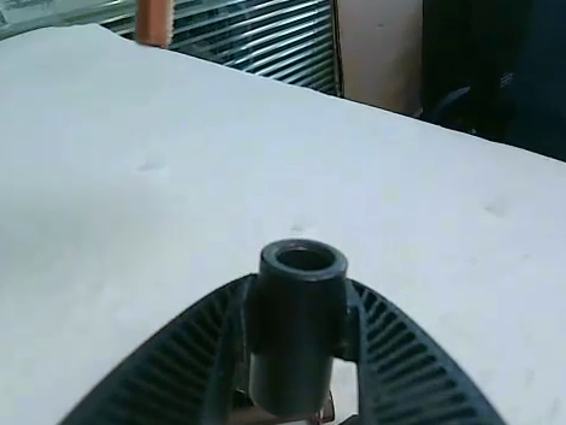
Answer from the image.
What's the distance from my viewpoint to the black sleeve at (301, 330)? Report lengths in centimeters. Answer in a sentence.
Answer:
The depth is 12.3 centimeters.
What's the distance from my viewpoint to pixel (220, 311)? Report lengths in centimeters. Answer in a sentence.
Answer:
The depth is 12.0 centimeters.
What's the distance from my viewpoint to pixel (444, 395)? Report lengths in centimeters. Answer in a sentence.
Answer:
The depth is 9.0 centimeters.
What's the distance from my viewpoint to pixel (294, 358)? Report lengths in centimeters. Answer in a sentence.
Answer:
The depth is 12.5 centimeters.
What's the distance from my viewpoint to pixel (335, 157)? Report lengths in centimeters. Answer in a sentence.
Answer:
The depth is 42.4 centimeters.
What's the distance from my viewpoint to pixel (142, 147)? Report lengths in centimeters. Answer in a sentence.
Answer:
The depth is 44.2 centimeters.
